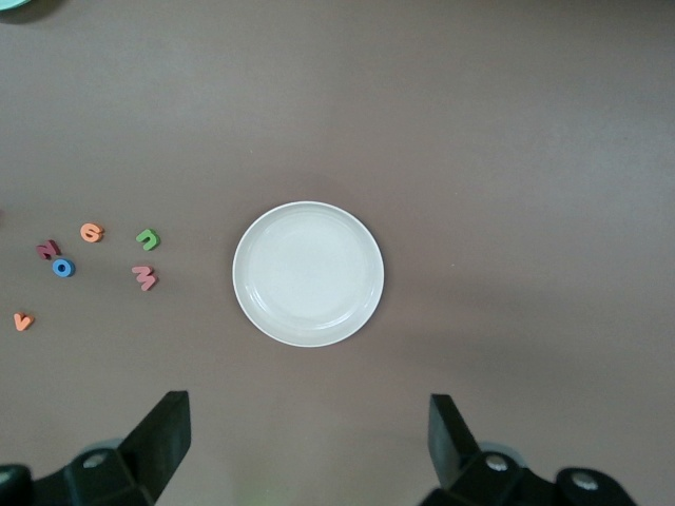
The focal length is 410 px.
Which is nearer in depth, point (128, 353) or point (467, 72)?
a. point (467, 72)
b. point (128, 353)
a. point (467, 72)
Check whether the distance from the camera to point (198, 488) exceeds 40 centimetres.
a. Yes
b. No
a. Yes
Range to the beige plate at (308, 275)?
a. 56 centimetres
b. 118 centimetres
a. 56 centimetres
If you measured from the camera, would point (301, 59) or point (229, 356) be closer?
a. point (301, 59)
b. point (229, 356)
a. point (301, 59)
